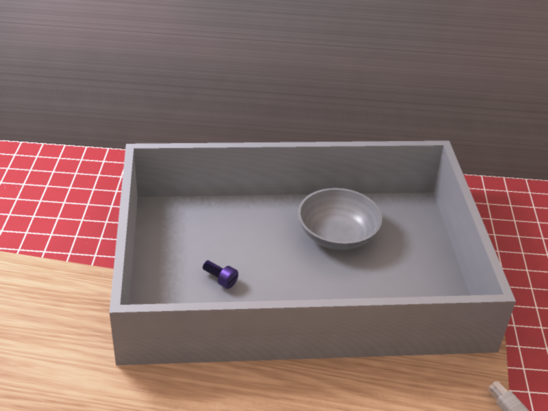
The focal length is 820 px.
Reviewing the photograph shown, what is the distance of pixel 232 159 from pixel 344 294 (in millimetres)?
210

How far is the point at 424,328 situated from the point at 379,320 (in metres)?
0.05

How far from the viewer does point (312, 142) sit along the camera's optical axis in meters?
0.95

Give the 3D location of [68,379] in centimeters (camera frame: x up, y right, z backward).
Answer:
(-16.5, -19.4, -77.1)

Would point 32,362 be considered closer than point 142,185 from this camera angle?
Yes

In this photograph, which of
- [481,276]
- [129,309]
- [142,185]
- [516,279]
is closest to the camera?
[129,309]

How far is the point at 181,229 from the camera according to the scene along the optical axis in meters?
0.94

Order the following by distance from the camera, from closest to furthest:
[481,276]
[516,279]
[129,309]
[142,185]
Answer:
[129,309]
[481,276]
[516,279]
[142,185]

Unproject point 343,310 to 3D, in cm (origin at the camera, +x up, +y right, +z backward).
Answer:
(-9.8, 6.5, -76.2)

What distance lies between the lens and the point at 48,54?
112.1cm

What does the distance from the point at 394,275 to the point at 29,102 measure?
23.72 inches

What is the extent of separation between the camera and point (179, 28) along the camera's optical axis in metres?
1.08

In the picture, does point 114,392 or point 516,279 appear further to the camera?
point 516,279

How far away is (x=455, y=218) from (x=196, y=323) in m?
0.34

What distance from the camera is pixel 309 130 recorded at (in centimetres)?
117.6

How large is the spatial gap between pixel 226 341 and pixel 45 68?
55.3 cm

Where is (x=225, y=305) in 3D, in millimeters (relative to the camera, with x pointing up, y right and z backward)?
(-92, -45, -752)

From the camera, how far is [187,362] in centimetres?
79.2

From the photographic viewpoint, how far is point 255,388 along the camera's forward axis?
30.46 inches

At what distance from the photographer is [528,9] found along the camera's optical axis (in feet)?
3.40

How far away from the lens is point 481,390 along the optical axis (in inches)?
30.84

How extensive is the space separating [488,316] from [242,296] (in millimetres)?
251

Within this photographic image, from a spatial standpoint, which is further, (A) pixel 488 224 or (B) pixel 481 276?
(A) pixel 488 224
